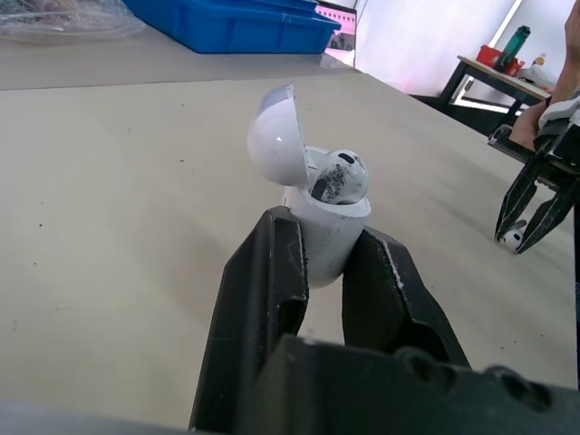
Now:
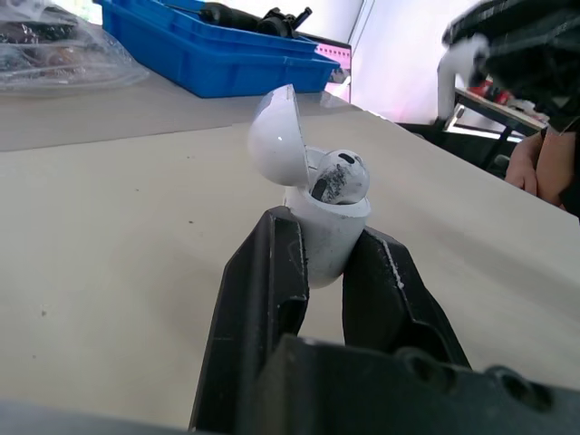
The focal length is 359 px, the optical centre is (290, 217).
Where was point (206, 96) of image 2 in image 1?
[203, 52]
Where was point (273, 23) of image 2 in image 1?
out of view
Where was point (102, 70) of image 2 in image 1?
[98, 19]
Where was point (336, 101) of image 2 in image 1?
[338, 64]
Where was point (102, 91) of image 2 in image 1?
[98, 41]
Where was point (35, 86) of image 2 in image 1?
[30, 31]
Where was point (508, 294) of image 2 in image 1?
[489, 243]
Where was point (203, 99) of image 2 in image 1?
[200, 54]
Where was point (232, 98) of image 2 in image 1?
[230, 55]
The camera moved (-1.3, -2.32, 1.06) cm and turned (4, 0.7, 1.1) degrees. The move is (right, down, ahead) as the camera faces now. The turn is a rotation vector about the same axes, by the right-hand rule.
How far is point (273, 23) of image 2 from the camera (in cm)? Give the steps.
In image 1: out of view, so can't triangulate
Depth ~ 56.1 cm
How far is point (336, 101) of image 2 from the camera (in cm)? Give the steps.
In image 1: (338, 64)
Lens distortion: small
Without the rotation = (338, 64) rotated by (-4, -0.7, -1.1) degrees = (330, 92)
Disparity in y = 92 - 101 = -9 px, too small to triangulate
Depth ~ 67.8 cm
